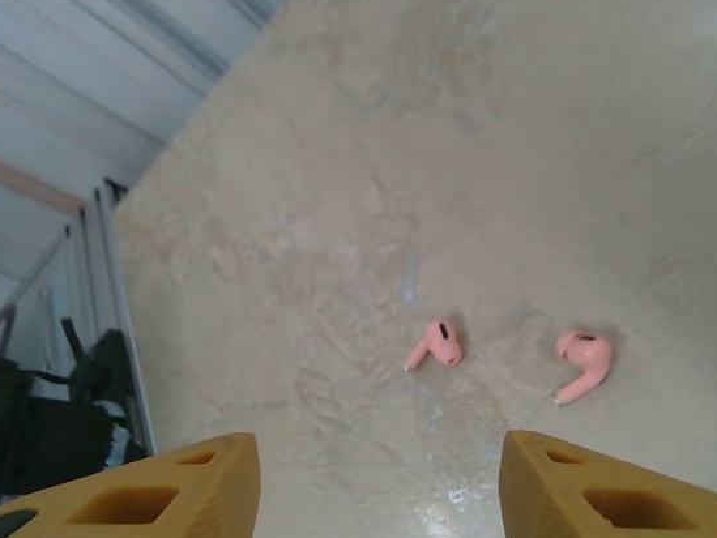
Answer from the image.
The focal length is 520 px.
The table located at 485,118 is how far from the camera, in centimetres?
28.6
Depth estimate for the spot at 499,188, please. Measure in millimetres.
265
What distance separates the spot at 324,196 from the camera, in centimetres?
34.7
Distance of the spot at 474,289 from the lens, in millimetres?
253
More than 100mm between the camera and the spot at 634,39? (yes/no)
yes
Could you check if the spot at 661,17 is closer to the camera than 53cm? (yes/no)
yes
